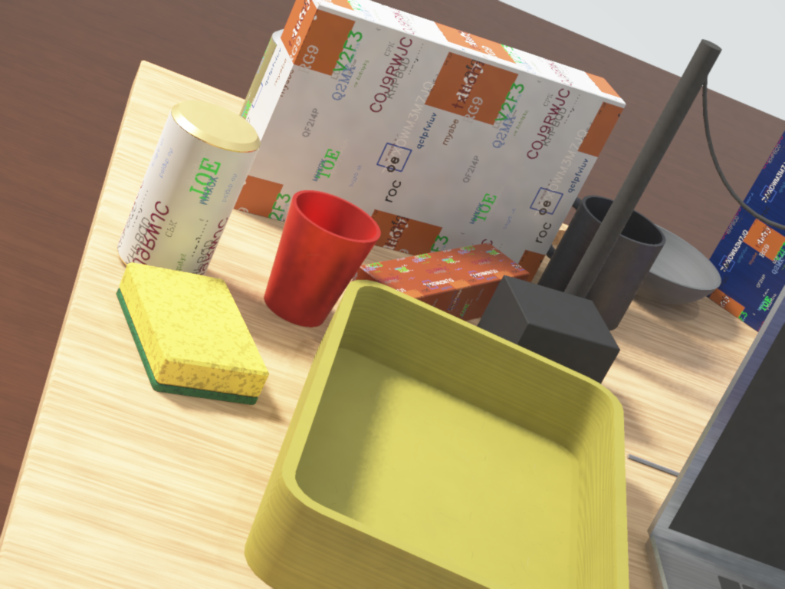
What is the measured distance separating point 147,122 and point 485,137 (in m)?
0.29

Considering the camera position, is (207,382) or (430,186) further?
(430,186)

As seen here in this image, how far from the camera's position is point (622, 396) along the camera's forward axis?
1296 millimetres

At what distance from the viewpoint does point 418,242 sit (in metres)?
1.35

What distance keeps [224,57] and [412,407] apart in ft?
10.02

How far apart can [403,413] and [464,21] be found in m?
4.34

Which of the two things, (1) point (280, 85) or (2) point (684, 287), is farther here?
(2) point (684, 287)

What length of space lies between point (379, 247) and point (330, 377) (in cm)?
25.4

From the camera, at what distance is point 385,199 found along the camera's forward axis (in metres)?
1.32

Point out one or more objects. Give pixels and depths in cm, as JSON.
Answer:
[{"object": "box", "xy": [425, 130], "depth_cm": 129.6}]

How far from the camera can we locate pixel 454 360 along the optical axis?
115.5 cm

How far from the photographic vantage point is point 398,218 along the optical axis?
1.34 meters

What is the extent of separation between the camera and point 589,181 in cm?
444.5

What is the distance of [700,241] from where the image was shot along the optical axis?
440.4 cm

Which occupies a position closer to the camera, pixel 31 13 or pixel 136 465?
pixel 136 465

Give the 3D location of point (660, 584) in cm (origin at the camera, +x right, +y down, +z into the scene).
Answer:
(17.7, 19.2, 105.2)

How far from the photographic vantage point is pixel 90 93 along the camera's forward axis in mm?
3515

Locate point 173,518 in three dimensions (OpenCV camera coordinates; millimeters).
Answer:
(-125, 128, 905)
